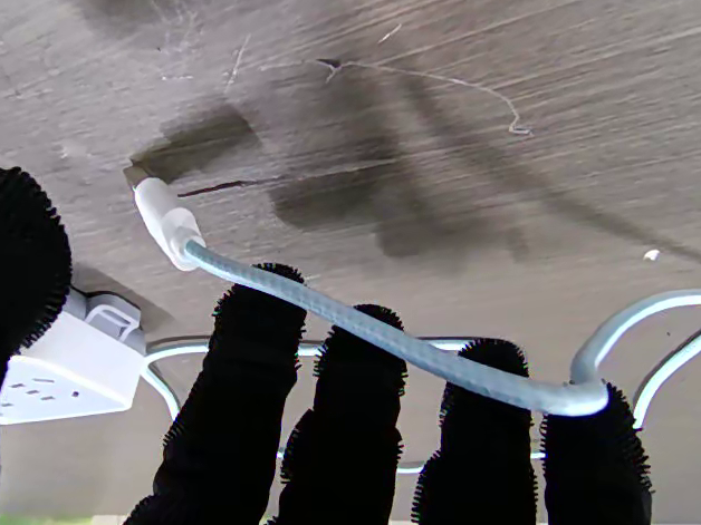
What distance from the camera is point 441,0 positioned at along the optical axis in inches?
3.97

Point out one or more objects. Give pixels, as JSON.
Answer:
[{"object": "cable", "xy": [382, 337]}]

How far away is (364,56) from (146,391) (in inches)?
9.41

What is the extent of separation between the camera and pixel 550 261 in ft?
0.562

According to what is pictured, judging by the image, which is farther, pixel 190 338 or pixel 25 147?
pixel 190 338

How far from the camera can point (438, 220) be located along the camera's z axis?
6.18 inches

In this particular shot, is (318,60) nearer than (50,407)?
Yes

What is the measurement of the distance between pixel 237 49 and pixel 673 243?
11.9 cm

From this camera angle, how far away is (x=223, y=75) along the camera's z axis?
116mm

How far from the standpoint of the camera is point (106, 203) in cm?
15.6

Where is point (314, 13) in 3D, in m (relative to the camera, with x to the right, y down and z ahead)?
(-0.006, -0.042, 0.103)

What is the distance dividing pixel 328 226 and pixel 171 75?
60 mm

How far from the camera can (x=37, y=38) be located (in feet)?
0.357

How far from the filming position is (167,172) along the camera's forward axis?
0.144 m

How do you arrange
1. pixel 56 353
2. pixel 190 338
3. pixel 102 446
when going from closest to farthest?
pixel 56 353
pixel 190 338
pixel 102 446

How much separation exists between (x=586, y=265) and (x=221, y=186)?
0.331 feet

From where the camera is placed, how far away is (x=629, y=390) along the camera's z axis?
0.250 meters

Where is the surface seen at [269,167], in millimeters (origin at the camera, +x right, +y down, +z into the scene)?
(-19, -22, 140)
